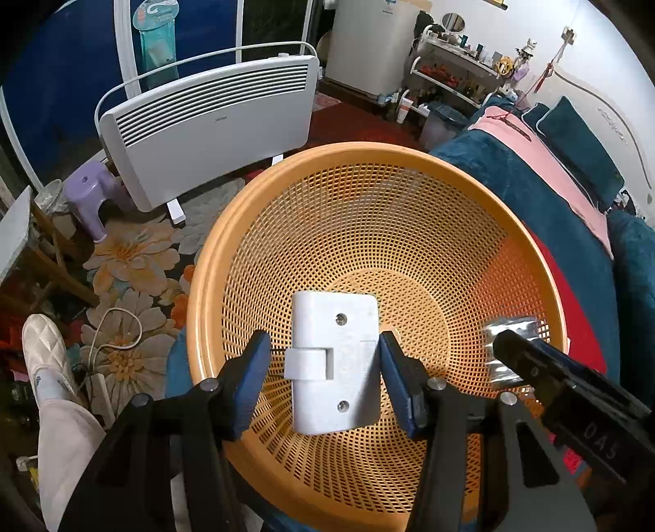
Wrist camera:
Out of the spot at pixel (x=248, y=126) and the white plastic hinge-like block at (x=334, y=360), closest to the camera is the white plastic hinge-like block at (x=334, y=360).
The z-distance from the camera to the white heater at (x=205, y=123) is 61.6 cm.
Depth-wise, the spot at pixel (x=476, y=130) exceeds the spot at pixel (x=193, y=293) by 51.4 cm.
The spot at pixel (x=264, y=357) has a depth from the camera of 10.5 cm.
